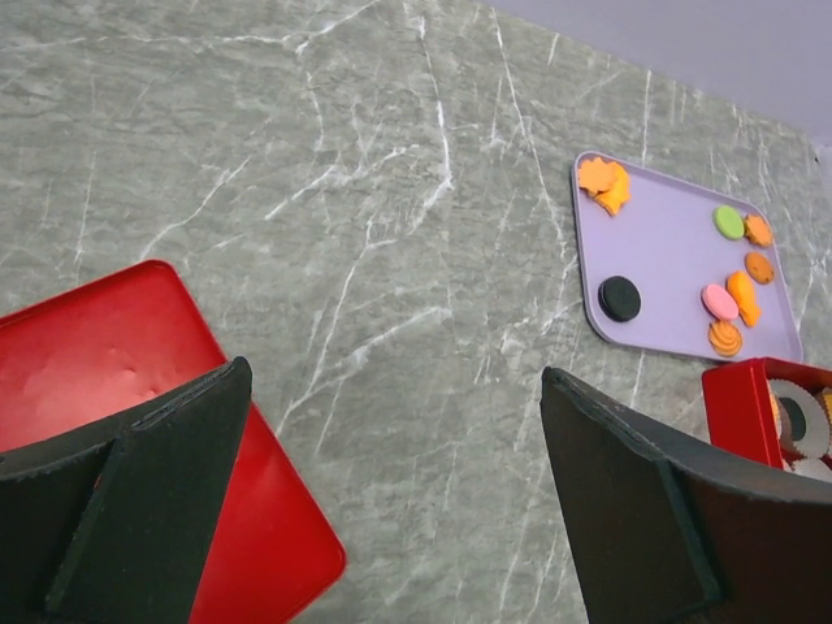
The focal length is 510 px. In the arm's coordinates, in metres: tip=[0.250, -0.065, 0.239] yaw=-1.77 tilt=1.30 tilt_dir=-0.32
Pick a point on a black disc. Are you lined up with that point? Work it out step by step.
Black disc: at (619, 298)
Where the gripper would land if lowered vertically: (276, 458)
Gap right in the image ~ 0.304 m
Gap up in the image ~ 0.166 m
Image right, in the arm's axes = (cos(yaw), sin(yaw)) = (cos(-1.77), sin(-1.77)) = (-0.198, -0.980)
Image up, in the arm's axes = (-sin(yaw), cos(yaw)) = (0.980, -0.198)
Move = gap right * image right + gap up * image up = 0.304 * (-0.198, -0.980) + 0.166 * (0.980, -0.198) = (0.102, -0.331) m
Target = tip + move = (0.250, -0.065) + (0.102, -0.331) = (0.352, -0.396) m
Distance to move = sqrt(0.102**2 + (-0.331)**2) = 0.346 m
Lined up (within 0.02 m)? 0.346 >= 0.02, so no
